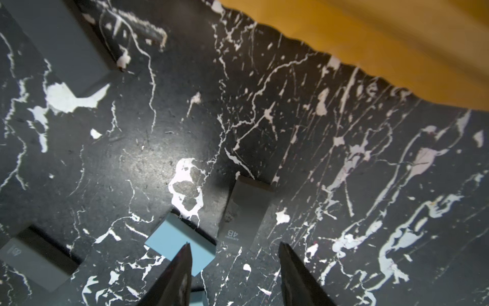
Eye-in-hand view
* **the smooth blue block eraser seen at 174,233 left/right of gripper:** Left.
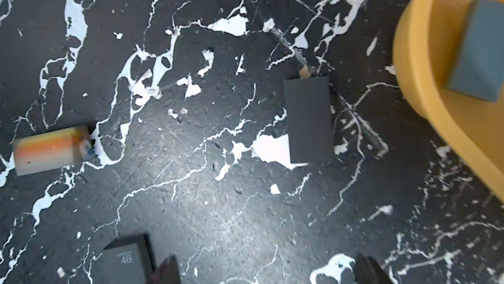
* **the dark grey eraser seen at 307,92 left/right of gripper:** Right.
